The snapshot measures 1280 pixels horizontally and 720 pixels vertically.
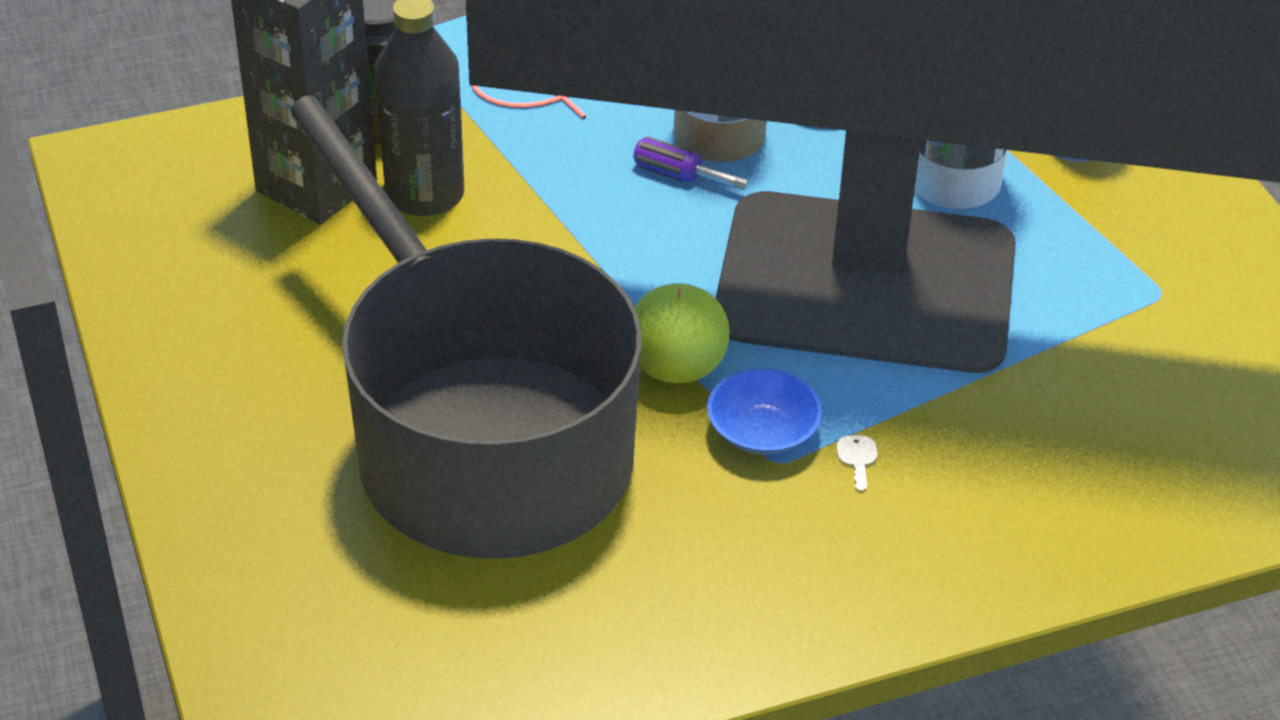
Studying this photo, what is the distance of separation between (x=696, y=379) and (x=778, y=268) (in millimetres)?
143

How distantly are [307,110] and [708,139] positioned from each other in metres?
0.345

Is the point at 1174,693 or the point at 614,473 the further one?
the point at 1174,693

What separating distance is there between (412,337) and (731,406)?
23.3 cm

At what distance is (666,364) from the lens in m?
1.631

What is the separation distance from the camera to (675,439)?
163.0 centimetres

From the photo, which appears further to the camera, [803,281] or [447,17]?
[447,17]

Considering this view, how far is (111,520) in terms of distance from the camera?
100.14 inches

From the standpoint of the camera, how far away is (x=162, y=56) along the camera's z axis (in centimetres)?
315.6

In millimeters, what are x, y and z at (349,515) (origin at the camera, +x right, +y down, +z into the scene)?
(-199, 107, 1572)

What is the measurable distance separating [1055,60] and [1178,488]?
0.311 metres

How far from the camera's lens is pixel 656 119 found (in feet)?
6.205

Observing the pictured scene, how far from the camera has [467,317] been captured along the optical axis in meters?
1.650

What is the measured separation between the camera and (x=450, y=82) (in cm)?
172.6

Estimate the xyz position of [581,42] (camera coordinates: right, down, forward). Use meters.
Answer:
(-0.042, -0.226, 1.634)

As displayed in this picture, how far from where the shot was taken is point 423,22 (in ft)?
5.557

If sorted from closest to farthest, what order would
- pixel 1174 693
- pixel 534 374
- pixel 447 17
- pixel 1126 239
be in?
1. pixel 534 374
2. pixel 1126 239
3. pixel 1174 693
4. pixel 447 17
